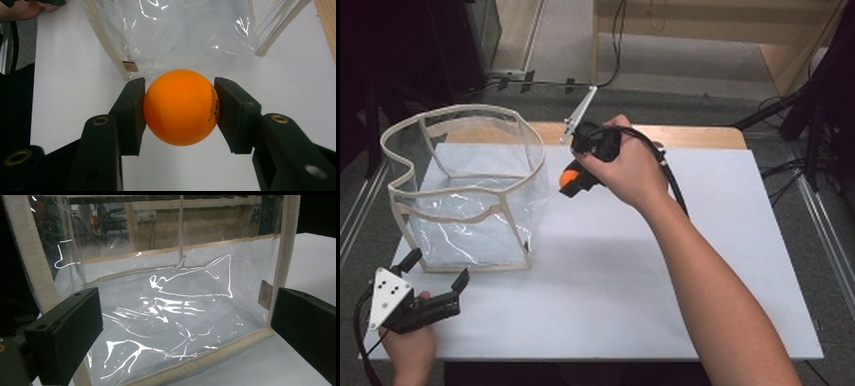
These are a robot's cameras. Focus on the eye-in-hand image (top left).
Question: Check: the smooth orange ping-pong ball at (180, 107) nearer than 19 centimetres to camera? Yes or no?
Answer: yes

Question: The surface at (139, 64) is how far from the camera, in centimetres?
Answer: I'd say 29.2 centimetres.

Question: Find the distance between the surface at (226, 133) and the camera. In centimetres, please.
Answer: Roughly 9.0 centimetres.

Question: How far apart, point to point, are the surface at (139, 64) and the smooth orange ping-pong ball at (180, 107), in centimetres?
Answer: My estimate is 22.0 centimetres.

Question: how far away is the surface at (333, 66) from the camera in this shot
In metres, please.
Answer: Maybe 0.265 metres.

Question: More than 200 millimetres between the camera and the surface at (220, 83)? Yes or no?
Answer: no

